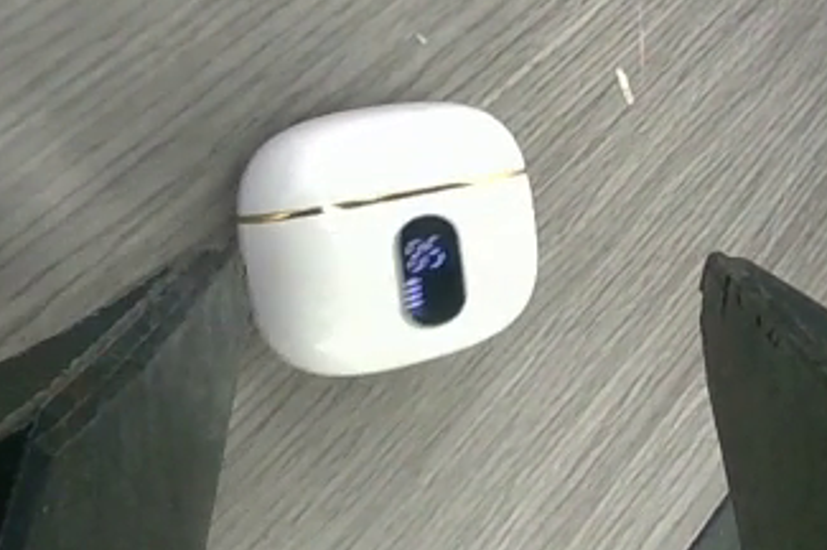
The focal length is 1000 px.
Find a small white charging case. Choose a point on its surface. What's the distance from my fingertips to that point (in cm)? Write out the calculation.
Where the fingertips would meet: pixel (473, 281), depth ≈ 14.9 cm
Small white charging case: pixel (388, 235), depth ≈ 16.4 cm
Ahead = object depth - fingertip depth = 16.4 - 14.9 = 1.5 cm
Right of the fingertips ≈ -1.4 cm
Down from the fingertips ≈ -0.6 cm
Straight-line distance = √(ahead² + right² + down²) = √(1.5² + (-1.4)² + (-0.6)²) = 2.1 cm
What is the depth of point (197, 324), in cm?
12.6
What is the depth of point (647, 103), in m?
0.232
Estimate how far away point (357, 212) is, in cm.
16.2
